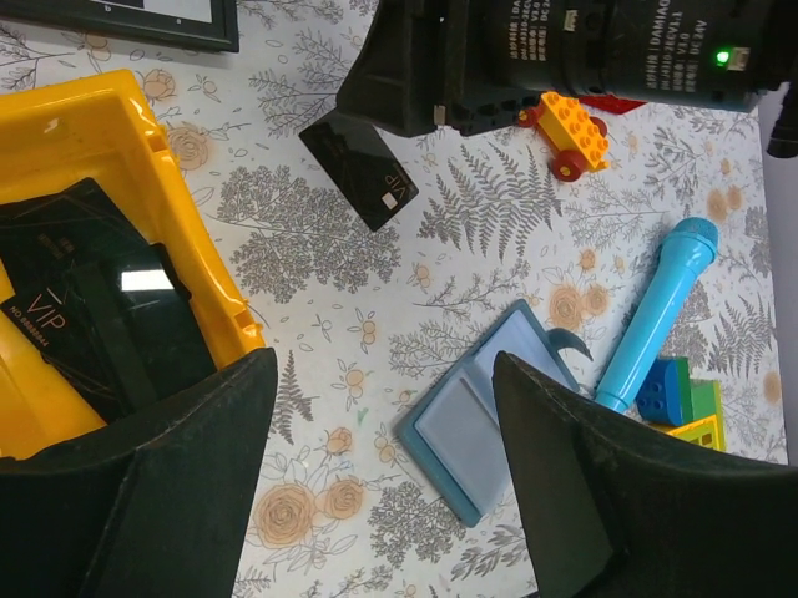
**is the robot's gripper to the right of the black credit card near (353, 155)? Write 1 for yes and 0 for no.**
1

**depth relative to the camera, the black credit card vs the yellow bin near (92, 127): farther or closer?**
Farther.

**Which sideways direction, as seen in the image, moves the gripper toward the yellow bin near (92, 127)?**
Left.

